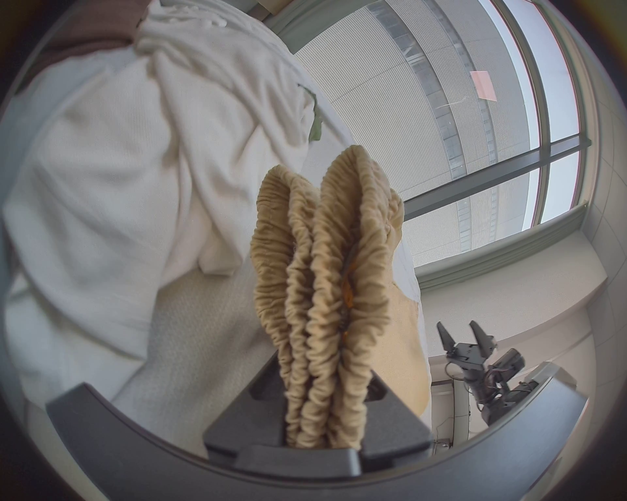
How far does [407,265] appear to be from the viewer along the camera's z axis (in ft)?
2.510

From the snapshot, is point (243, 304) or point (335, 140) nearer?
point (243, 304)

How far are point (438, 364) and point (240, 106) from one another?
107.53 inches

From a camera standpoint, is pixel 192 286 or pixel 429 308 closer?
pixel 192 286

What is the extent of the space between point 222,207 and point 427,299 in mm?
2228

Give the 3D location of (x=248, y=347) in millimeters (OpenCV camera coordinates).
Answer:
(-34, 50, 77)

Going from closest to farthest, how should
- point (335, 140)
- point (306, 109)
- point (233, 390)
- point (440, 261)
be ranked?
point (233, 390) → point (306, 109) → point (335, 140) → point (440, 261)

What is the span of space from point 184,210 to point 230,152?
3.4 cm

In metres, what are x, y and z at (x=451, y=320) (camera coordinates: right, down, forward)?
(1.487, 0.750, 1.435)

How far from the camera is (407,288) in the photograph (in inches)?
22.17

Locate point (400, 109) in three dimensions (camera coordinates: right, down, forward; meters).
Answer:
(0.487, -0.795, 0.706)

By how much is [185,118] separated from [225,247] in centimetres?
5.7

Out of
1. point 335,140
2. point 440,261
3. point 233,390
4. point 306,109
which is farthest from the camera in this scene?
point 440,261

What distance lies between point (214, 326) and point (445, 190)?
1.573 meters

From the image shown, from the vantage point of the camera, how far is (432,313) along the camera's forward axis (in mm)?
1600

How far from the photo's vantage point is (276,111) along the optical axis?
0.293 feet

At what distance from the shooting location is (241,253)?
0.080 metres

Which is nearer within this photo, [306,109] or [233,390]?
[233,390]

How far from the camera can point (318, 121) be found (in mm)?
204

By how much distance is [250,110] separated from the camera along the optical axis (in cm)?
7.1

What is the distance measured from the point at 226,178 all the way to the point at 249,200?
1.8 cm

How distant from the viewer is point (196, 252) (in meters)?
0.061

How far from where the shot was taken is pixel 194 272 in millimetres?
68
